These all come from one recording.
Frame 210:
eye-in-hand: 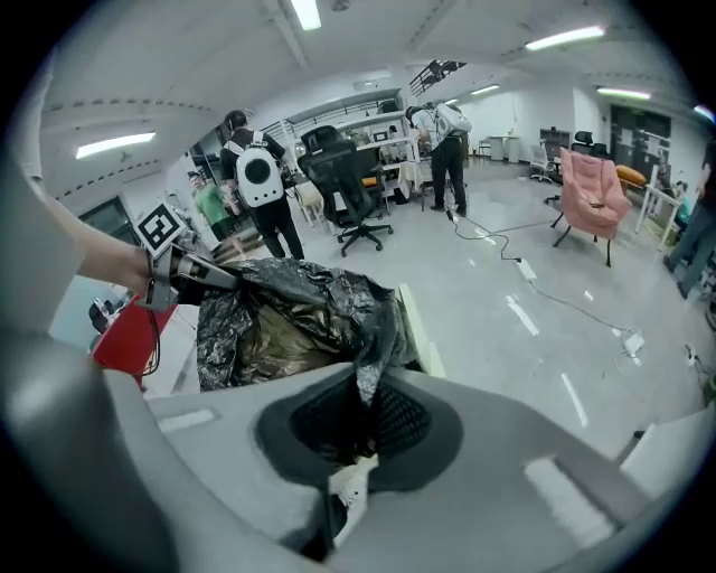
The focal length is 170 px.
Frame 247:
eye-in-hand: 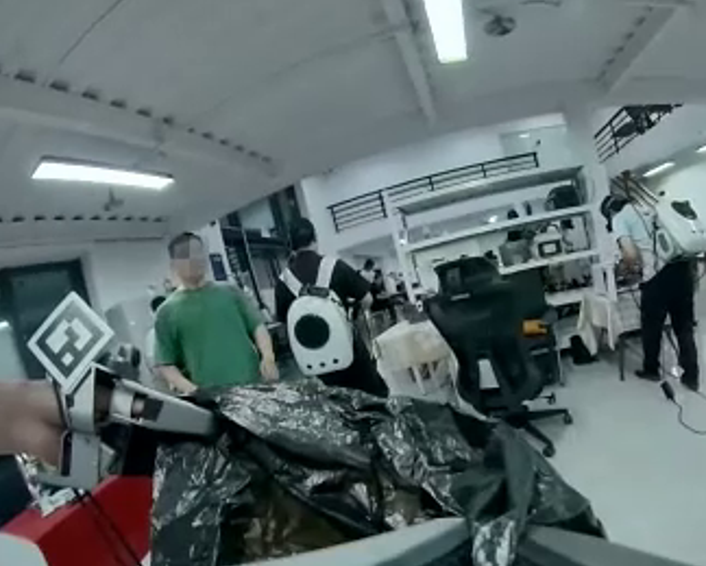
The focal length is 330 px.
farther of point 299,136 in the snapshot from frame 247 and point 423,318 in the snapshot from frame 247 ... point 299,136 in the snapshot from frame 247
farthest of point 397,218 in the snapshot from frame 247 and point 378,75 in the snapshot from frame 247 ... point 397,218 in the snapshot from frame 247
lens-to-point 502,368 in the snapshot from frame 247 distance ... 58.0 inches
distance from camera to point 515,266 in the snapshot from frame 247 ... 109.0 inches
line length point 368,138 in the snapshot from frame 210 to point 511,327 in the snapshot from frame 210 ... 124.8 inches
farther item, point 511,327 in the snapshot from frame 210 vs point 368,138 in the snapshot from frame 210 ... point 368,138 in the snapshot from frame 210
